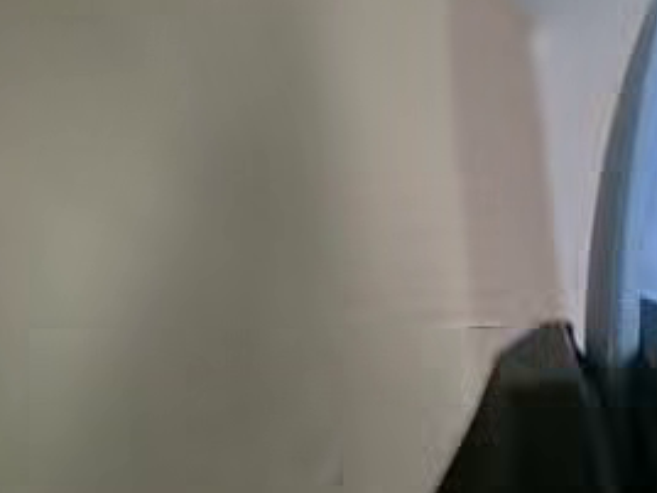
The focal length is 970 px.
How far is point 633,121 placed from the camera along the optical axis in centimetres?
8.7

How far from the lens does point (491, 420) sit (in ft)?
0.238

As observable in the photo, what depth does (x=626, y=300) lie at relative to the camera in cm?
7.9

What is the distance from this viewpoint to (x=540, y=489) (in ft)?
0.211
